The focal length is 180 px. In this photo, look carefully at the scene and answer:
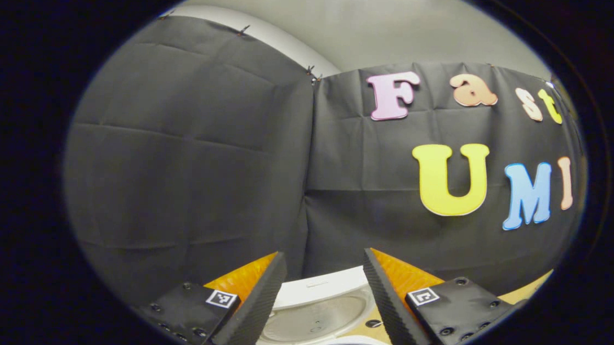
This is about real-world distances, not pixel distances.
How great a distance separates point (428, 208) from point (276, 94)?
89.9 cm

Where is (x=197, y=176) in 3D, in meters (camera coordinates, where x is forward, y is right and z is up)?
(0.499, -0.362, -0.014)

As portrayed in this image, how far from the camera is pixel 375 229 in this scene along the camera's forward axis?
24.63 inches

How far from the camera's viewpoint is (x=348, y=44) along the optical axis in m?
1.759

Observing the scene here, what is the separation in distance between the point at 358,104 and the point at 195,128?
2.560 ft

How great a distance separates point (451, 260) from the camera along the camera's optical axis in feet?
1.346

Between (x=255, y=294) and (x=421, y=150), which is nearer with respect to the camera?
(x=255, y=294)

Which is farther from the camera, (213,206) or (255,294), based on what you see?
(213,206)

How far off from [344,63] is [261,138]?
2.463 metres

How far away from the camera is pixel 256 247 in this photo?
623 mm

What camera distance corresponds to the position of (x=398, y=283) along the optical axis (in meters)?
0.077

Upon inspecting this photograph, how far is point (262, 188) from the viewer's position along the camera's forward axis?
686mm

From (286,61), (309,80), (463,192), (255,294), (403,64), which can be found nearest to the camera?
(255,294)

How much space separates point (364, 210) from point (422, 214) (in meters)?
0.242

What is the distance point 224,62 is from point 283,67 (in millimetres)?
406

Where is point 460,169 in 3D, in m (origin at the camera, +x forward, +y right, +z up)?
(0.479, 0.577, 0.016)

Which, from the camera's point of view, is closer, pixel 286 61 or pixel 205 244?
pixel 205 244

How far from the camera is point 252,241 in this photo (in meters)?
0.618

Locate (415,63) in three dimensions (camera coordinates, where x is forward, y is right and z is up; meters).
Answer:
(0.669, 0.594, 0.721)

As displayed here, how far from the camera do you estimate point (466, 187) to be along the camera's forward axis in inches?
17.68

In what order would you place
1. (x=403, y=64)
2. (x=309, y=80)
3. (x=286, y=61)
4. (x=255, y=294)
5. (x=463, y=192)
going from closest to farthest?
(x=255, y=294) < (x=463, y=192) < (x=403, y=64) < (x=286, y=61) < (x=309, y=80)

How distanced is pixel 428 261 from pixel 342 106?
3.163ft

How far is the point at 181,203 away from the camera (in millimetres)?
442
